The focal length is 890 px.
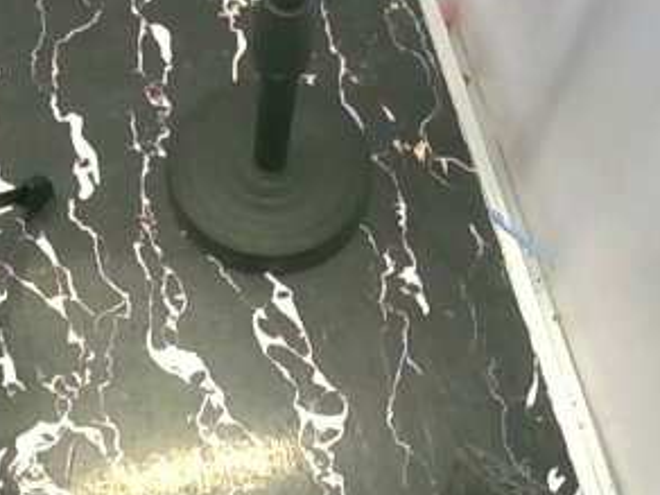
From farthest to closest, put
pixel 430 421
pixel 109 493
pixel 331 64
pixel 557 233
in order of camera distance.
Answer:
pixel 331 64
pixel 557 233
pixel 430 421
pixel 109 493

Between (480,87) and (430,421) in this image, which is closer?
(430,421)

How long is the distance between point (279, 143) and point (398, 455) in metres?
0.163

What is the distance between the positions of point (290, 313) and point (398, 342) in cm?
5.7

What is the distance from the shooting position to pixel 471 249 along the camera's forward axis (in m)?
0.484

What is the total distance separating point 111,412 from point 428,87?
251mm

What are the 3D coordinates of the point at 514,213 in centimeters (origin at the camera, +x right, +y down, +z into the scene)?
(9.6, -1.7, 49.5)

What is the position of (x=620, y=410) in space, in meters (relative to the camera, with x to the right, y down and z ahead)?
(0.137, 0.078, 0.439)

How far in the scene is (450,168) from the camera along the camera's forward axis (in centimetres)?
50.0

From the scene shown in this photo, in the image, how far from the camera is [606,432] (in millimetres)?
448

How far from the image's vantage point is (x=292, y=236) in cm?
45.7

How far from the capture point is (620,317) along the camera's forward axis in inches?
16.87

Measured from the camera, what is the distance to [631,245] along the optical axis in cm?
41.2

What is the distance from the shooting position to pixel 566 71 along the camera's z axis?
444 mm

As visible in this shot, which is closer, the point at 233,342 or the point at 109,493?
the point at 109,493

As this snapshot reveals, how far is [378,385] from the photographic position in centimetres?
44.8

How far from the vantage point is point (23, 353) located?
0.432 m

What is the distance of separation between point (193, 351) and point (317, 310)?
0.221 ft

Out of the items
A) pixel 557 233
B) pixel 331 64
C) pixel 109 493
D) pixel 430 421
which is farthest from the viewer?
pixel 331 64

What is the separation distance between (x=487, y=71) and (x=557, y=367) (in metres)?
0.171

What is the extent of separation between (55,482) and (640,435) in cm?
27.7

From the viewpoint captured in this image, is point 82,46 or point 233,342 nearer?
point 233,342

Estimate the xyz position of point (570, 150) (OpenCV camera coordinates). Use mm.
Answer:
(113, -45, 450)
